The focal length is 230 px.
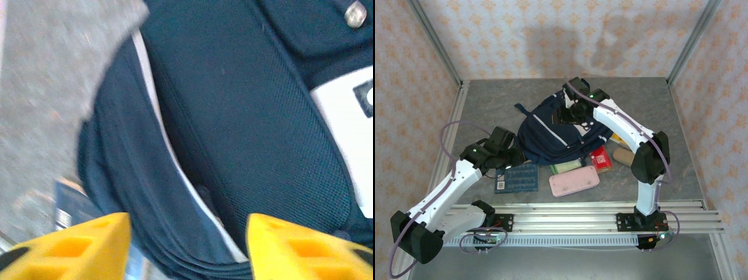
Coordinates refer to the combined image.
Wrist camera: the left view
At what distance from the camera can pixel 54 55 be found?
380 mm

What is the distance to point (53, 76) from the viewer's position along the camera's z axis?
384mm

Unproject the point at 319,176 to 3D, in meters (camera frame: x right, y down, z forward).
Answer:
(0.095, 0.028, 0.164)

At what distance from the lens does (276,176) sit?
173 millimetres

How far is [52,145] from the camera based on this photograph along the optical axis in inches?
15.40

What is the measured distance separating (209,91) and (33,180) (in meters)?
0.399

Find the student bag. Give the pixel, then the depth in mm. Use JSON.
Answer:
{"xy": [245, 117], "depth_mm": 180}

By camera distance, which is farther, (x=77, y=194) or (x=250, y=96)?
(x=77, y=194)

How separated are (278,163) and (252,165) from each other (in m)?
0.019

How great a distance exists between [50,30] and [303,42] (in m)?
0.401

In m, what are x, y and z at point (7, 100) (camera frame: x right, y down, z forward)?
(-0.353, -0.072, 0.440)

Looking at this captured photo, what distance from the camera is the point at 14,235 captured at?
17.70 inches

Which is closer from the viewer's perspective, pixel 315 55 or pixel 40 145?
pixel 315 55

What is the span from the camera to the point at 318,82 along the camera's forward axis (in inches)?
6.71

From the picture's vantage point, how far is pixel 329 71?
16.8 centimetres

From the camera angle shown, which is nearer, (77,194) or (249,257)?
(249,257)

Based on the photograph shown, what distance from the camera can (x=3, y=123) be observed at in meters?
0.449

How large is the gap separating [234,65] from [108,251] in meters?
0.157
